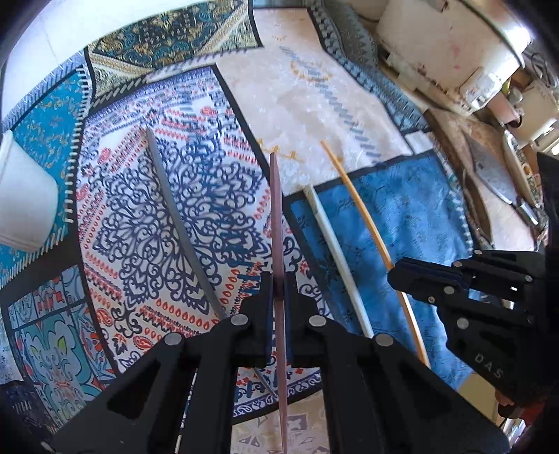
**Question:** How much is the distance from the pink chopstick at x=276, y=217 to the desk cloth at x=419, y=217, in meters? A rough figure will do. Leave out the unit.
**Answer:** 0.14

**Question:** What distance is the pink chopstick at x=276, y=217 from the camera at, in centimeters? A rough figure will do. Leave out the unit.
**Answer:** 13

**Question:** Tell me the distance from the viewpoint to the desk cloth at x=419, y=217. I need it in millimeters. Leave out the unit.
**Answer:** 170

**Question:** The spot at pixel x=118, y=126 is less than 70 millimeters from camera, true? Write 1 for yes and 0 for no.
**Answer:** 0

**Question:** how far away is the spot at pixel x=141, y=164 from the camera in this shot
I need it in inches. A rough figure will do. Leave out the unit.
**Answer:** 6

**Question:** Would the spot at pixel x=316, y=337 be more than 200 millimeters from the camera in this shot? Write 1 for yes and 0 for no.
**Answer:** 0

